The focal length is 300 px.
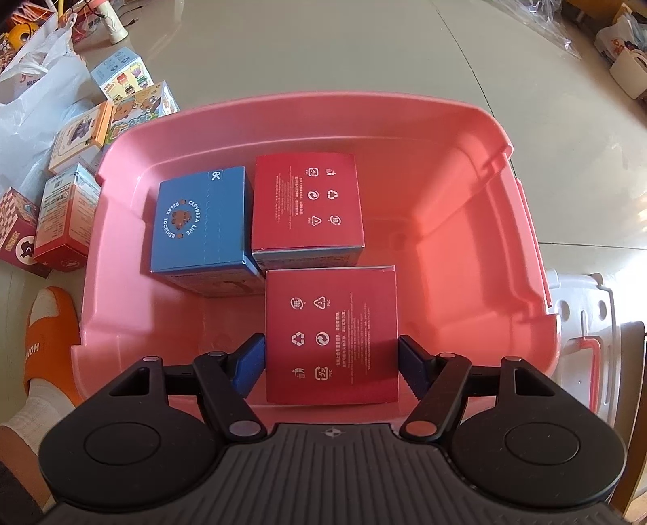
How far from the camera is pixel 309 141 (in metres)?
0.194

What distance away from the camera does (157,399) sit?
0.065 m

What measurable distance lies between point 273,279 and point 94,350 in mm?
118

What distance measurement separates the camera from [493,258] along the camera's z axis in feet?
0.577

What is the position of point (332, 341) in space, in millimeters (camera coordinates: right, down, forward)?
(1, 34, 134)

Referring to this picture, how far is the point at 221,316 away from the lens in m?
0.274

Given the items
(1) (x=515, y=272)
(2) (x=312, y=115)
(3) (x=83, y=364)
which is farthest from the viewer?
(2) (x=312, y=115)

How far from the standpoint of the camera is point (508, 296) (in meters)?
0.163

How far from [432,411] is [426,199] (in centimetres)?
22.7

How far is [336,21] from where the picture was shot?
16.86 inches

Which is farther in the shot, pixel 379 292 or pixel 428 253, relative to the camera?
pixel 428 253

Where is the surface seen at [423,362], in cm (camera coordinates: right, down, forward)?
(3.5, 3.5, 10.4)

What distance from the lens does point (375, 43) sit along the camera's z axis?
40.8cm

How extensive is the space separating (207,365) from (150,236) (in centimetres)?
15.4

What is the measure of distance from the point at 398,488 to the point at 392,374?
9.1 centimetres

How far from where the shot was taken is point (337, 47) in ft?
1.313

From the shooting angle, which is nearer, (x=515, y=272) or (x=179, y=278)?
(x=515, y=272)

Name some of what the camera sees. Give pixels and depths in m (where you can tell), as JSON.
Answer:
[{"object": "red box", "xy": [307, 202], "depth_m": 0.186}, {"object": "white plastic bag", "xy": [37, 93]}, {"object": "orange slipper", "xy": [49, 343]}, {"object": "pink plastic bin", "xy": [477, 133], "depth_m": 0.175}, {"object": "blue box", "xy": [200, 224], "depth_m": 0.182}]
